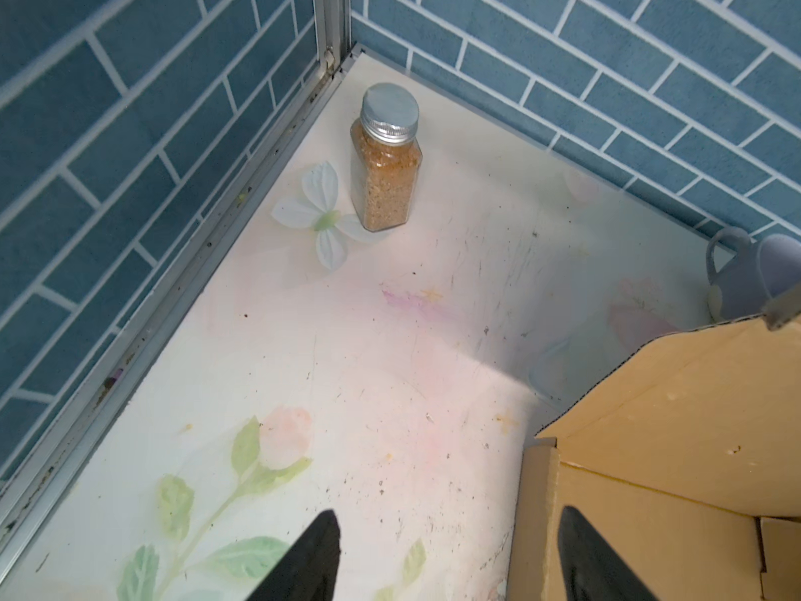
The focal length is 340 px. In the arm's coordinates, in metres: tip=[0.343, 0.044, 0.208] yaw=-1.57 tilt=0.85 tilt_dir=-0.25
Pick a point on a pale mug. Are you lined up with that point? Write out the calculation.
Pale mug: at (758, 276)
Where the gripper would land if lowered vertically: (372, 481)
Error right in the image ≈ 0.391 m
Error up in the image ≈ 0.190 m
Image right, in the arm's axes = (cos(yaw), sin(yaw)) = (cos(-1.57), sin(-1.57)) = (0.001, -1.000)
Image up, in the arm's axes = (-sin(yaw), cos(yaw)) = (1.000, 0.001)
Move = error right × image right + error up × image up = 0.391 × (0.001, -1.000) + 0.190 × (1.000, 0.001) = (0.190, -0.391) m
Target = tip + move = (0.343, 0.044) + (0.190, -0.391) = (0.533, -0.347) m
Length of the move = √(0.190² + (-0.391)²) = 0.435 m
Lined up (within 0.02 m)? 0.435 ≥ 0.02, so no
